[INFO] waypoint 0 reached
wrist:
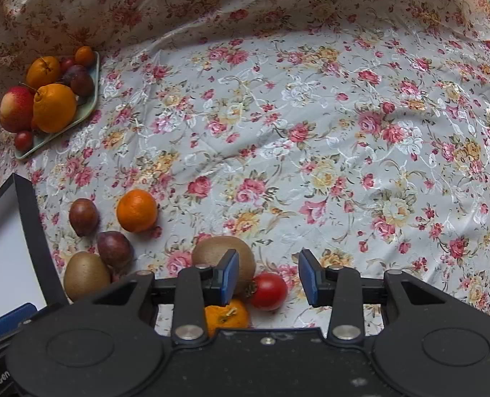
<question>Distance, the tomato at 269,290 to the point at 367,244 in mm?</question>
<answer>I get 104 mm.</answer>
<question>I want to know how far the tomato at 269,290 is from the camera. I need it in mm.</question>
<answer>Close to 206 mm.</answer>
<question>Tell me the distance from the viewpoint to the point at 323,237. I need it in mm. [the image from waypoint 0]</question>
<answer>That's 239 mm.</answer>
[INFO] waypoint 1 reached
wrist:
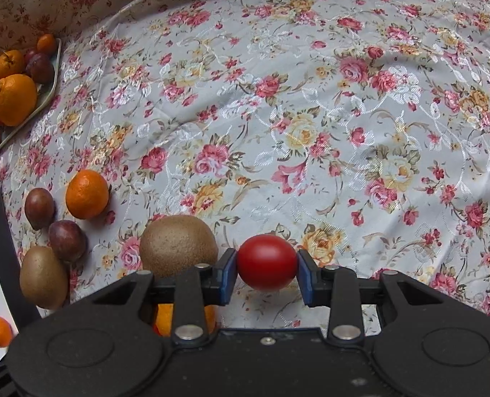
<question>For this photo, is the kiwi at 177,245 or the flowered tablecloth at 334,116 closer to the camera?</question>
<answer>Going with the kiwi.</answer>
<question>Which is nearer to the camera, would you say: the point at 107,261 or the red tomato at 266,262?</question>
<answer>It's the red tomato at 266,262.</answer>
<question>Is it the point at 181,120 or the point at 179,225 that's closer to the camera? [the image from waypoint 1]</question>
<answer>Going with the point at 179,225.</answer>
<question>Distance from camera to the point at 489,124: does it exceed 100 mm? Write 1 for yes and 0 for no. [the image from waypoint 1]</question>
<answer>1</answer>
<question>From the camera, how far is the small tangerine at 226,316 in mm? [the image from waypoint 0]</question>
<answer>200 mm from the camera.</answer>
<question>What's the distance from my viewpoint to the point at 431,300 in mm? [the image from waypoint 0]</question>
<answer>About 63 mm.</answer>
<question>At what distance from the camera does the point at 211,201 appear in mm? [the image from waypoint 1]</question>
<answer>I'd say 202 mm.</answer>
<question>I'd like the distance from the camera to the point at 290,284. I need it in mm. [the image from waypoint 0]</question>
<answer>That's 232 mm.</answer>
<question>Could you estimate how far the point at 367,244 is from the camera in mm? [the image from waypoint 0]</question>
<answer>The point at 367,244 sits about 232 mm away.</answer>
